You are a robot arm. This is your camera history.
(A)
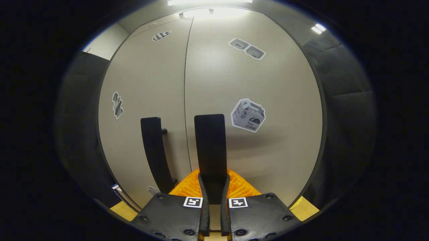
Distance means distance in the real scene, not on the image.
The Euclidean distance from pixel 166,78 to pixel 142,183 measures 12 inches.
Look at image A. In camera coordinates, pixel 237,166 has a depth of 7 inches.
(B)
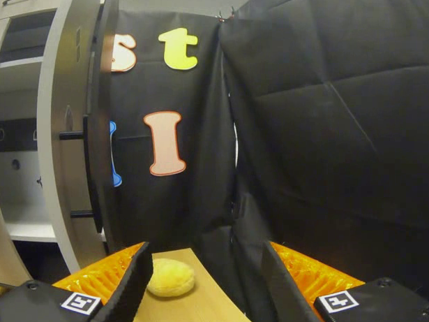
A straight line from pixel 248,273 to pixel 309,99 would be 33 inches long.
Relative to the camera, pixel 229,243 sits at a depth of 38 inches.
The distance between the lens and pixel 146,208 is 35 inches.
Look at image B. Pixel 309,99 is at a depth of 22 inches.
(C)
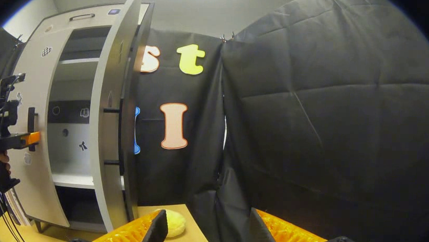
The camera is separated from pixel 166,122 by 37 inches.
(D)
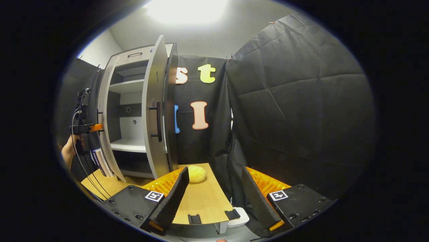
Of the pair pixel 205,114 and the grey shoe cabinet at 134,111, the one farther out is pixel 205,114.
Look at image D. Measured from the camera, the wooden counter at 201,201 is 18 inches away.
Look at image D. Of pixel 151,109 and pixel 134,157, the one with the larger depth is pixel 134,157.
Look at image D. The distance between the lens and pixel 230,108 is 40 inches.
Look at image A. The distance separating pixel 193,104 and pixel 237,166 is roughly 6 inches.
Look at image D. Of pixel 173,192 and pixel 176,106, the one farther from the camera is pixel 176,106.
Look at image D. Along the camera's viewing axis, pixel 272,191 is 3 inches out.
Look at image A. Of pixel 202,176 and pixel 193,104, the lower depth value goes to pixel 202,176.
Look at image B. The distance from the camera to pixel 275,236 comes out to 31 inches.
